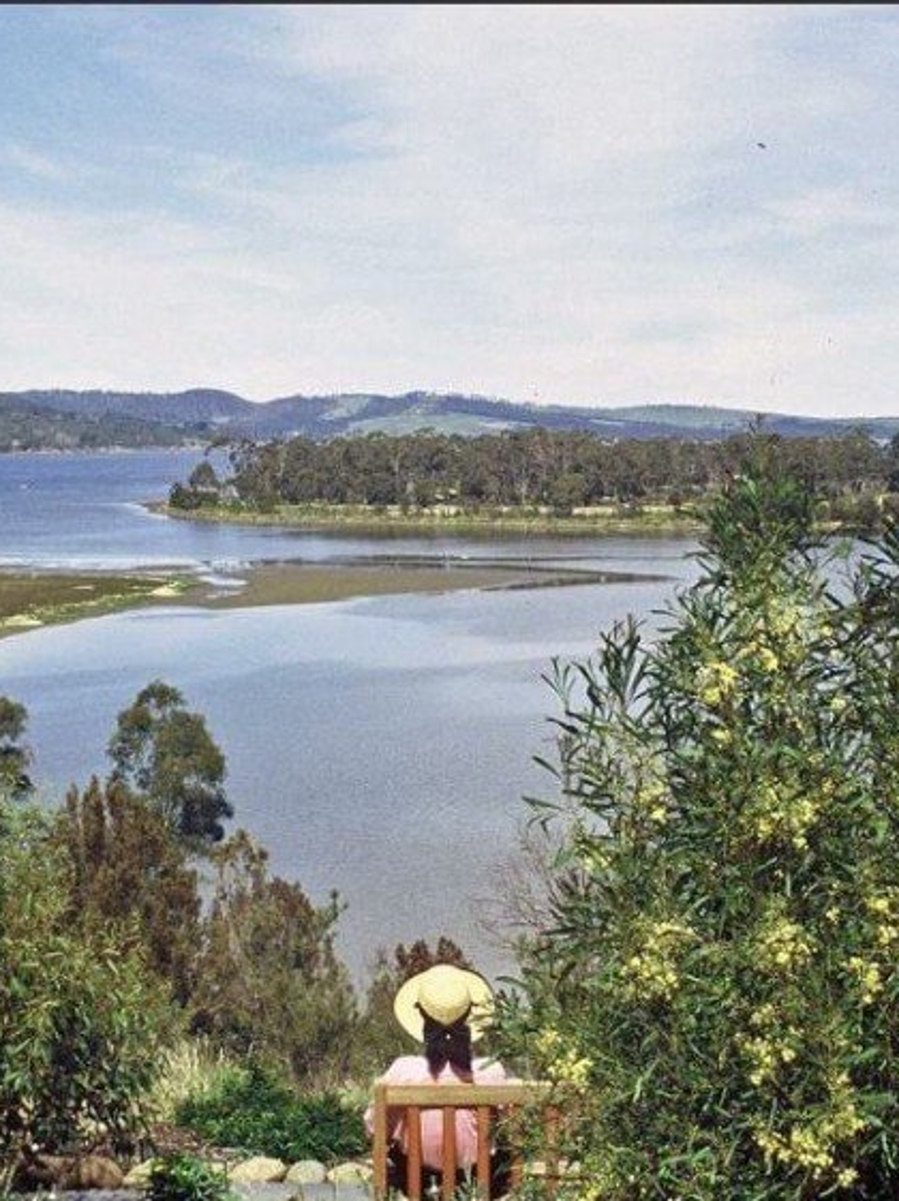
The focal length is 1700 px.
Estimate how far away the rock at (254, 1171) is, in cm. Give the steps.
Opposite edges: (229, 1169), (286, 1169)
True span ≈ 32.1 cm
Span in the image = 286 - 229 = 57 px
Depth = focal length · true span / span in the image = 1700 · 32.1 / 57 = 957.4 cm
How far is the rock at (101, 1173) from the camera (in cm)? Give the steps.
Opposite edges: (71, 1175), (125, 1175)
True span ≈ 28.9 cm
Span in the image = 125 - 71 = 54 px
Depth = focal length · true span / span in the image = 1700 · 28.9 / 54 = 909.8 cm
